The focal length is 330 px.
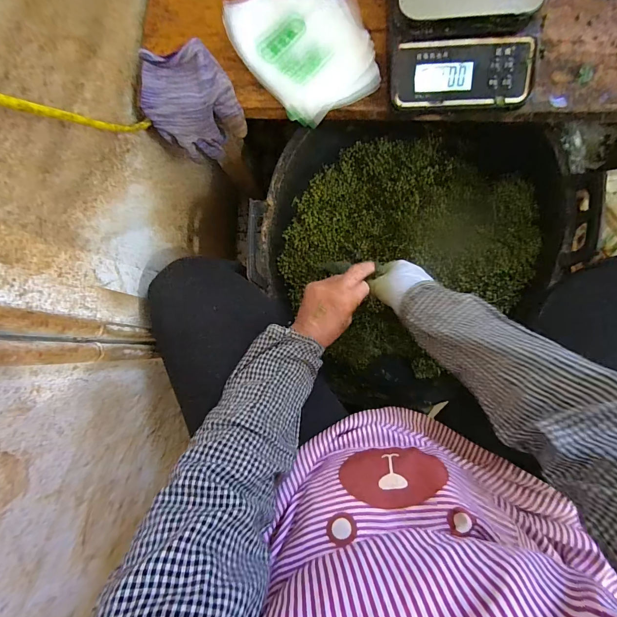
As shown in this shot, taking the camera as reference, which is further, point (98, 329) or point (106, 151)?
point (106, 151)

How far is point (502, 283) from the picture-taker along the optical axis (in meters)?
0.507

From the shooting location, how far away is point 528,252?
1.650 feet

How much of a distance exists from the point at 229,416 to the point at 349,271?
0.721 ft

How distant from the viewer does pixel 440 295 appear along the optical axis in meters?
0.372

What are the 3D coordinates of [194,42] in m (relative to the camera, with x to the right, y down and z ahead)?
(-0.131, -0.306, 0.389)

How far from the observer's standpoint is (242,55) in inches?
14.98

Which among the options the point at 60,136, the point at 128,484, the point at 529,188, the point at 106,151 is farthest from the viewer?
the point at 529,188

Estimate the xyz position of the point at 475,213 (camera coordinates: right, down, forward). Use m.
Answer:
(0.273, -0.155, 0.538)

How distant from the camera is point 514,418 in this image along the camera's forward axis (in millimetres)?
291

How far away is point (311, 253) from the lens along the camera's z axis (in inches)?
22.93

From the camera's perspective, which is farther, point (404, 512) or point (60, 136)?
point (60, 136)

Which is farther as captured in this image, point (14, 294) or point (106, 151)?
point (106, 151)

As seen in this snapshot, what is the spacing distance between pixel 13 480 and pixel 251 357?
22.1cm

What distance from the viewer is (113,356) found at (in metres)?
0.366

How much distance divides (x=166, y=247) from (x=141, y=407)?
0.778ft

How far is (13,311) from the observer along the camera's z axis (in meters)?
0.252

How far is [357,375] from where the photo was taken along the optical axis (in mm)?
563

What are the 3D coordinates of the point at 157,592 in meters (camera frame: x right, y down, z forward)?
(-0.087, 0.164, 0.188)

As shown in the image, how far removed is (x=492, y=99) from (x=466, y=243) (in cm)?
21.8

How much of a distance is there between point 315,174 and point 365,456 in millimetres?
469

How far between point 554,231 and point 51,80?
24.11 inches

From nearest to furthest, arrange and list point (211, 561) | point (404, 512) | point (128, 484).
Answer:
point (211, 561)
point (404, 512)
point (128, 484)
